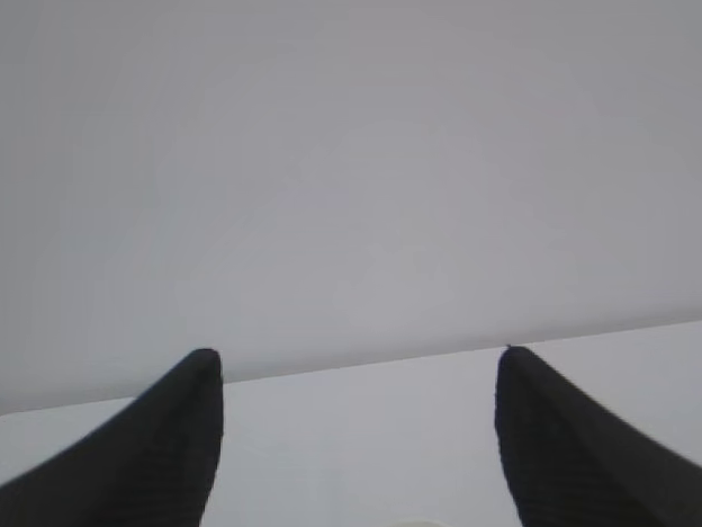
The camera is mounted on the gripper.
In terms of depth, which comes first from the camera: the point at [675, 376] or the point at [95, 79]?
point at [95, 79]
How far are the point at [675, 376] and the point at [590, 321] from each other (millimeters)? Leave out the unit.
93
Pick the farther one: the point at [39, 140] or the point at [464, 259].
point at [464, 259]
